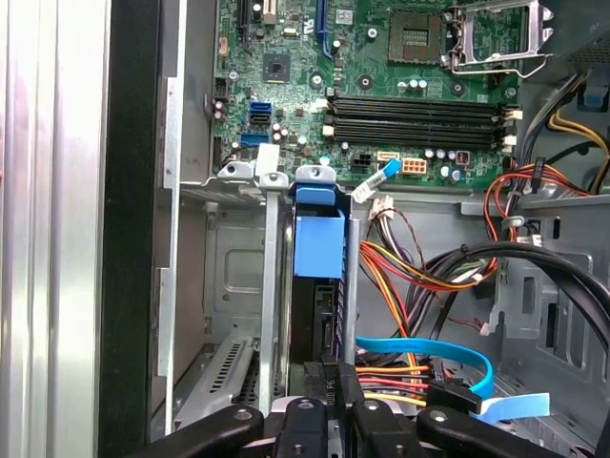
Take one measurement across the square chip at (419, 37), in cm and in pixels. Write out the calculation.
Actual span ≈ 4.1 cm
Endpoints: (390, 36), (440, 39)
Apparent span = √((440 - 390)² + (39 - 36)²) = 50 px
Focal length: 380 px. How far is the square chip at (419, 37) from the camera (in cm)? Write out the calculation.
Depth = focal length · actual span / apparent span = 380 · 4.1 / 50 = 31.2 cm
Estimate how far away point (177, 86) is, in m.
0.15
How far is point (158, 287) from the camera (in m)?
0.15
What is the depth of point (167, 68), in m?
0.15
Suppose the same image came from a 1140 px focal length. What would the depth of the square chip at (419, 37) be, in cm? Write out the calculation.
Depth = focal length · actual span / apparent span = 1140 · 4.1 / 50 = 93.5 cm
